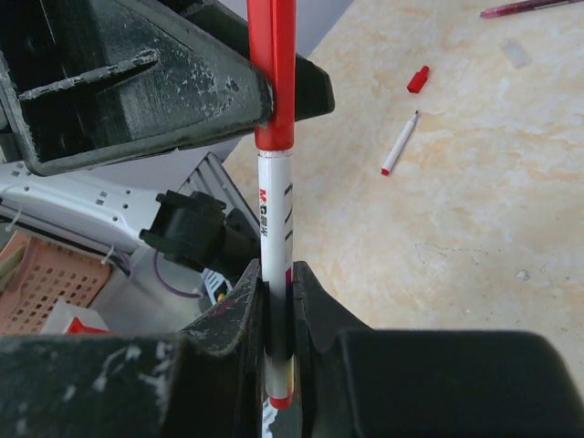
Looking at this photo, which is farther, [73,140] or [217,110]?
[73,140]

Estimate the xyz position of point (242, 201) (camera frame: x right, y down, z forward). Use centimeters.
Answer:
(-8.1, -3.4, 58.9)

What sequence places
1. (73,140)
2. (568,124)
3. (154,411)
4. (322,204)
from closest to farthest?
1. (154,411)
2. (73,140)
3. (568,124)
4. (322,204)

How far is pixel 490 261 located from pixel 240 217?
0.367m

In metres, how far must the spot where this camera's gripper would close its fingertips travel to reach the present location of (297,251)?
0.316

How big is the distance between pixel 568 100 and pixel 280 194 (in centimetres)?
35.0

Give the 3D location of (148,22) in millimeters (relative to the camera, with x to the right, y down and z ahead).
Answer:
(-38, -52, 93)

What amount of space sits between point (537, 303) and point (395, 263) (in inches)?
5.00

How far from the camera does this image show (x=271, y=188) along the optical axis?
102 millimetres

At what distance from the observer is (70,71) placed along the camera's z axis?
11.5cm

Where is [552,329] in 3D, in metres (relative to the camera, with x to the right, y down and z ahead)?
(0.193, 0.080, 0.261)

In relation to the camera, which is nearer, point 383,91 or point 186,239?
point 186,239

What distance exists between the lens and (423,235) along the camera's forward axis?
0.358 meters

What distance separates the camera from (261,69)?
0.286ft

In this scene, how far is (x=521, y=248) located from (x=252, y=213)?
14.49 inches

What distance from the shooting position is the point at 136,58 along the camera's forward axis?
0.098 m

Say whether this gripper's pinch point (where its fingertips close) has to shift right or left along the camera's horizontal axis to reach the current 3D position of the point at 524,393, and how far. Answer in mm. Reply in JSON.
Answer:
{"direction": "right", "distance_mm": 24}

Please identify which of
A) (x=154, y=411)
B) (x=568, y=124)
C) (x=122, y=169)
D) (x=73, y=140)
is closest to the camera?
(x=154, y=411)

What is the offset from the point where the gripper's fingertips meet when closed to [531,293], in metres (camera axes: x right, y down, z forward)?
(0.193, 0.036, 0.130)

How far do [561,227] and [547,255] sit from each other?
25 mm

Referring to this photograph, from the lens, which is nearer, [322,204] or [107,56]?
[107,56]

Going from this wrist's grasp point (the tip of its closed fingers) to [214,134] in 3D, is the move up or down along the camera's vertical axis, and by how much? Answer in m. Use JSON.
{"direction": "up", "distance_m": 0.043}

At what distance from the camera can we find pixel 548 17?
0.367 m

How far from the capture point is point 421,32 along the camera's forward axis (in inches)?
18.96

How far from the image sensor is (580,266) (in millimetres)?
265

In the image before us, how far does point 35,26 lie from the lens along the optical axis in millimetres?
110

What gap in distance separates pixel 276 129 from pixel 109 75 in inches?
2.05
